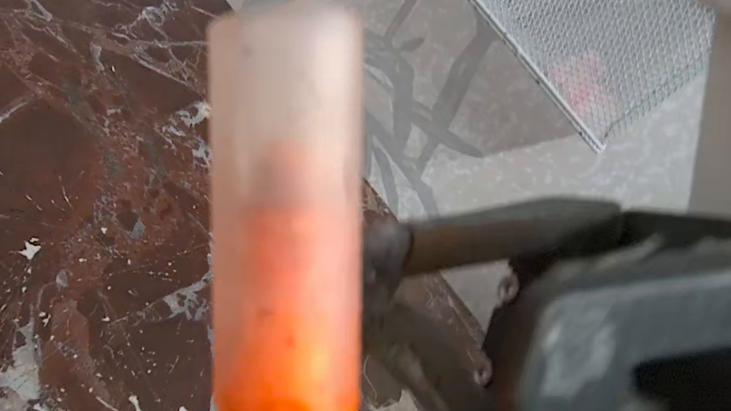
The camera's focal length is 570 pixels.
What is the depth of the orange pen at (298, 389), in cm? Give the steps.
True size ≈ 1.3 cm
Edges: (215, 389), (358, 389)
Size in pixels = 358 − 215 = 143 px
Depth = focal length × true size ÷ size in pixels = 570 × 1.3 ÷ 143 = 5.2 cm
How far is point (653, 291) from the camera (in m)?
0.067
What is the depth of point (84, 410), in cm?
29.1
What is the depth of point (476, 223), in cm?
11.9
